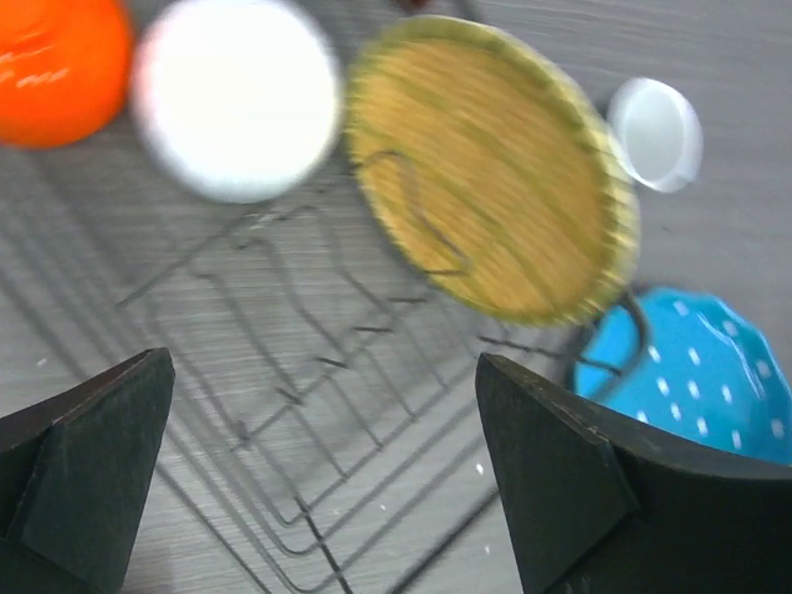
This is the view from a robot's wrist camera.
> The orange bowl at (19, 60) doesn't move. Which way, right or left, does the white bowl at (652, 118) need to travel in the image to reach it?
left
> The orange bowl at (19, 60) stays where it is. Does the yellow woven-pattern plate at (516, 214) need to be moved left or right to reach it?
left
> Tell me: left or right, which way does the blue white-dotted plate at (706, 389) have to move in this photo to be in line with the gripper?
left
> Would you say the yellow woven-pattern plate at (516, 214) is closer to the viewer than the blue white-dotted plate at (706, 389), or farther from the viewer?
closer
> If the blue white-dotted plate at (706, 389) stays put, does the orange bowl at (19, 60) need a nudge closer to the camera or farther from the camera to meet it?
farther
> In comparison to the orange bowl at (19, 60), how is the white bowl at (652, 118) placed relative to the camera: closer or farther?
farther
